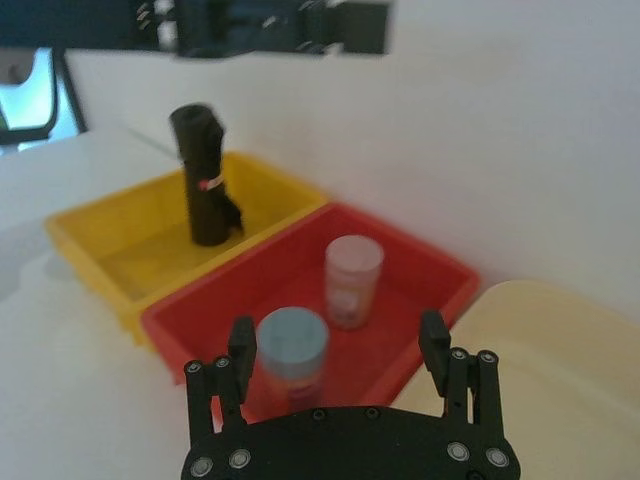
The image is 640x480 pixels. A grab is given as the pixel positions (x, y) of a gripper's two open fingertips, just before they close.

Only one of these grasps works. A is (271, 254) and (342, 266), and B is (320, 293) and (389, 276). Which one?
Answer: B

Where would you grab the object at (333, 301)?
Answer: [[314, 272], [389, 282]]

